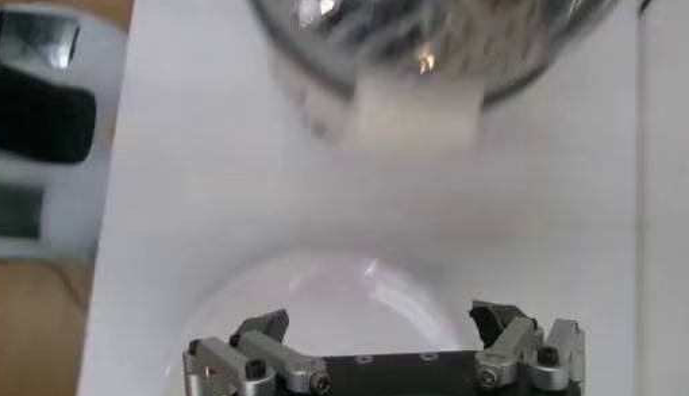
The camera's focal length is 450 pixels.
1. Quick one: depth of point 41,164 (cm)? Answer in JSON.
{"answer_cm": 92.4}
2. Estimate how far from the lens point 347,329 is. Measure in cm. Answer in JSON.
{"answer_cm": 46.2}
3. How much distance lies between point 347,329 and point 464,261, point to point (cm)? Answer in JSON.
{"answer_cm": 14.8}
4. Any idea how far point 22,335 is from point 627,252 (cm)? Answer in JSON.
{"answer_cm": 131.4}
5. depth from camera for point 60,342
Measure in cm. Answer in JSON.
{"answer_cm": 111.5}
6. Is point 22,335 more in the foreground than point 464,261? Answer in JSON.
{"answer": false}
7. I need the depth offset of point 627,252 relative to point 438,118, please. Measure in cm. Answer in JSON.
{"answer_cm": 20.2}
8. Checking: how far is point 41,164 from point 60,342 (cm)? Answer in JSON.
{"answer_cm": 48.0}
